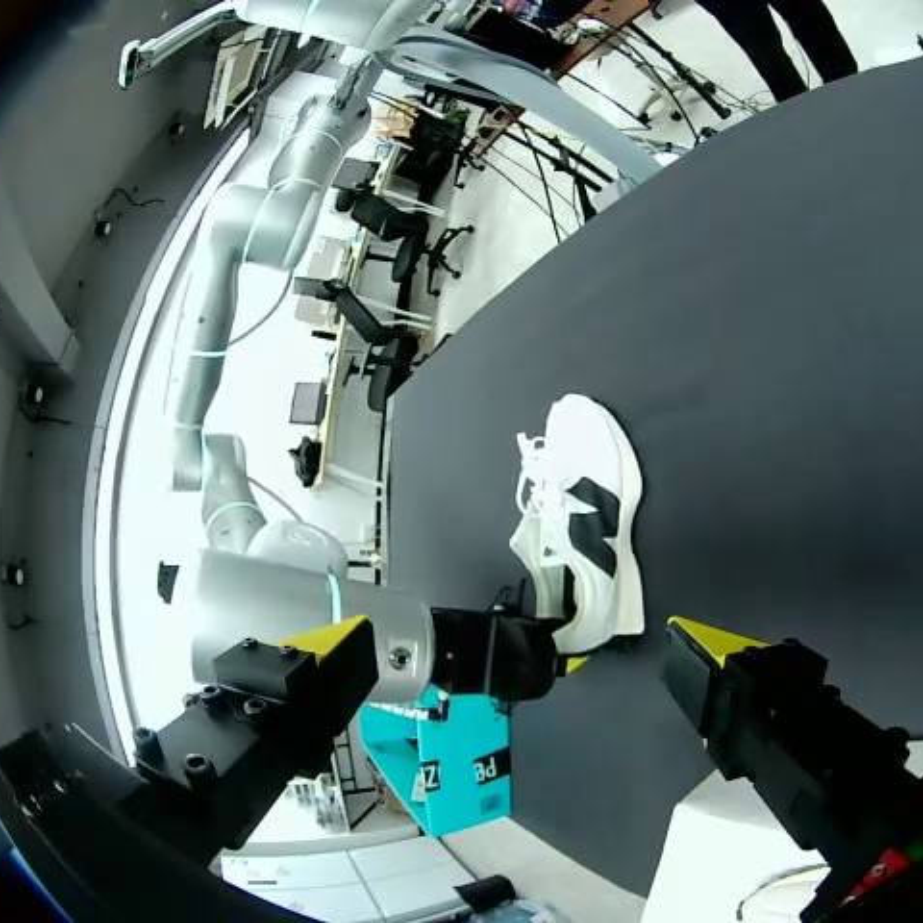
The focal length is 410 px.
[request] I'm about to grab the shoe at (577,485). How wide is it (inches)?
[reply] 4.7 inches.
